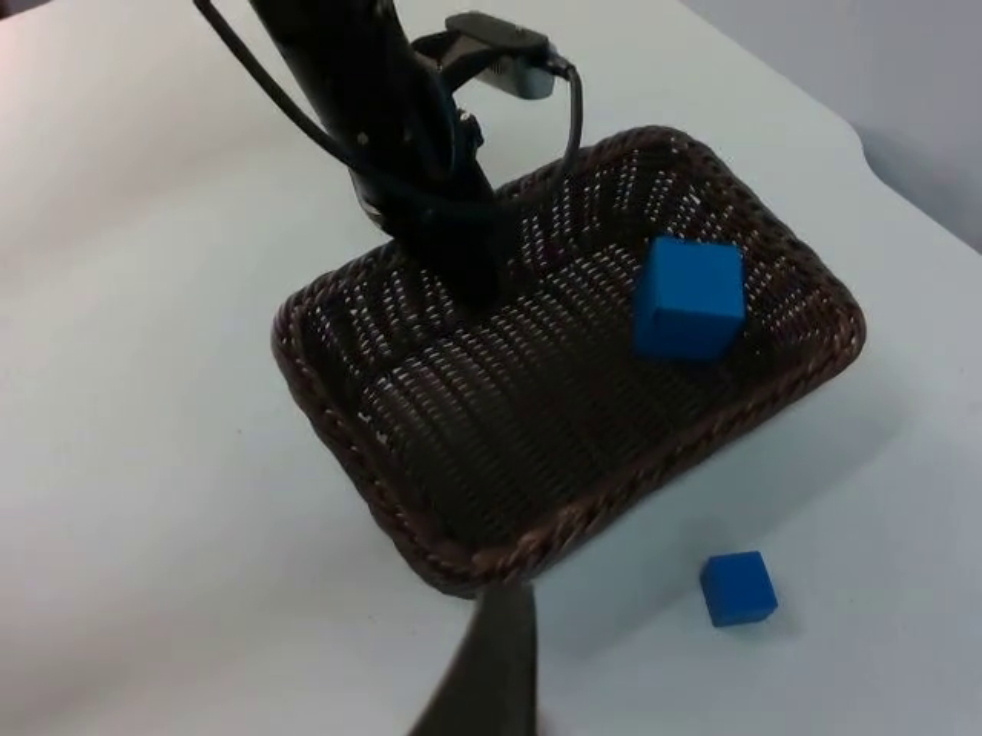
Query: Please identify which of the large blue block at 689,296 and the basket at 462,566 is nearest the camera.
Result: the basket
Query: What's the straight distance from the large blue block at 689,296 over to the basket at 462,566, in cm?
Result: 20.6 cm
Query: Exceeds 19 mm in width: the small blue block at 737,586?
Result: yes
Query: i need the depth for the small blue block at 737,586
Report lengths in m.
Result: 0.480 m
